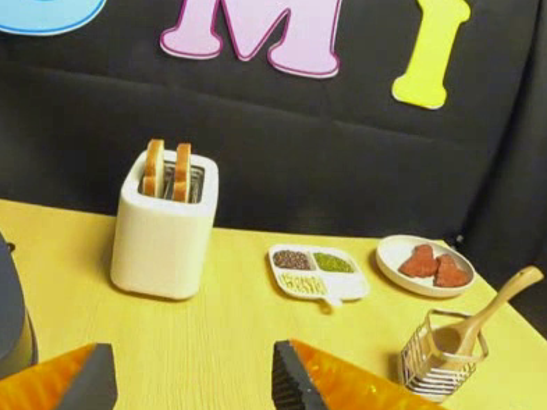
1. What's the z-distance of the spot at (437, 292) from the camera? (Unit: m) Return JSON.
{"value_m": 0.732}
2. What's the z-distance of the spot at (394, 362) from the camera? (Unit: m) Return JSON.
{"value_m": 0.558}
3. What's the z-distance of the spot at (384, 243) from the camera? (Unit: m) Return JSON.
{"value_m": 0.840}
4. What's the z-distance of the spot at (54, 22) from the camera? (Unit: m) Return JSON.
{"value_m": 0.659}
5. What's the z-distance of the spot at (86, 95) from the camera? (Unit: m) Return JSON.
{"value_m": 0.734}
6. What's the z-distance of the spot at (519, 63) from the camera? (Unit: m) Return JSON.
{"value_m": 0.964}
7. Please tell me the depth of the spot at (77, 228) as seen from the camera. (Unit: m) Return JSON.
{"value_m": 0.715}
